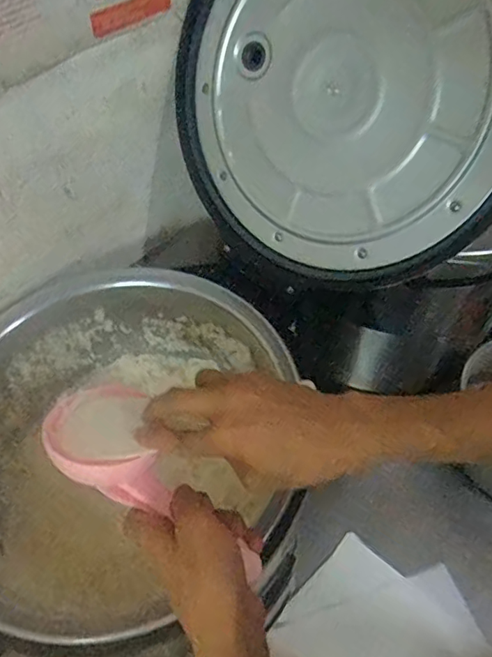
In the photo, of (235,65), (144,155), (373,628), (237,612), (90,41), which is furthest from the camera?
(373,628)

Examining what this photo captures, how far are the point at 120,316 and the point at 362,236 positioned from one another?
0.301 meters

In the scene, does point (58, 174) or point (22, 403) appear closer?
point (58, 174)

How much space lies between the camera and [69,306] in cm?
58.0

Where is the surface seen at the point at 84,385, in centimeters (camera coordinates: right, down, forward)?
(-21.0, 7.2, 68.0)

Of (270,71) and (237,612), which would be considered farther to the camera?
(270,71)

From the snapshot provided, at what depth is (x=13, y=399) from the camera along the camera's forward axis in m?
0.597

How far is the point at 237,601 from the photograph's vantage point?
0.326 meters

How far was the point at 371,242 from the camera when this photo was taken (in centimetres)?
51.1

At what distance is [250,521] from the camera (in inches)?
15.40

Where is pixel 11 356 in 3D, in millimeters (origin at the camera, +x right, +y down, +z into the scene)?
(-260, 30, 575)

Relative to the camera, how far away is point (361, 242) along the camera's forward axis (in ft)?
1.689

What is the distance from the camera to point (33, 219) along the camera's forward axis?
0.534 m

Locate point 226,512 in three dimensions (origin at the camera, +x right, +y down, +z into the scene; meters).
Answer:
(-0.015, 0.136, 0.396)

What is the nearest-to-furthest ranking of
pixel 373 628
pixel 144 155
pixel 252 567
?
pixel 252 567
pixel 144 155
pixel 373 628

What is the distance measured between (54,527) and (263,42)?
0.547 meters

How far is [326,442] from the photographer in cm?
35.8

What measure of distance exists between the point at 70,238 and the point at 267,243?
0.228 meters

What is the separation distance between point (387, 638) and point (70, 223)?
0.633 meters

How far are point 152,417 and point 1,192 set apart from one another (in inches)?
10.79

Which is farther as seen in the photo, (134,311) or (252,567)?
(134,311)

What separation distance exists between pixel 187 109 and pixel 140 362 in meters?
0.324

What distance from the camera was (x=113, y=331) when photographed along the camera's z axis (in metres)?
0.642
